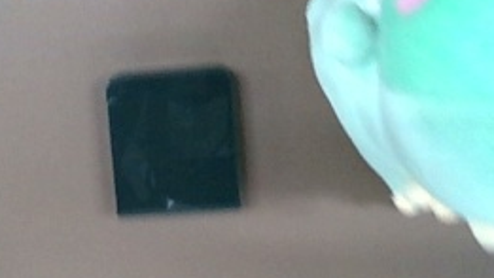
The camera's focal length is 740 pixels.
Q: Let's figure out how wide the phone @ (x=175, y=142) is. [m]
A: 0.076 m
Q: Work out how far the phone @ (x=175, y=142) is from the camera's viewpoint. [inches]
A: 16.5 in
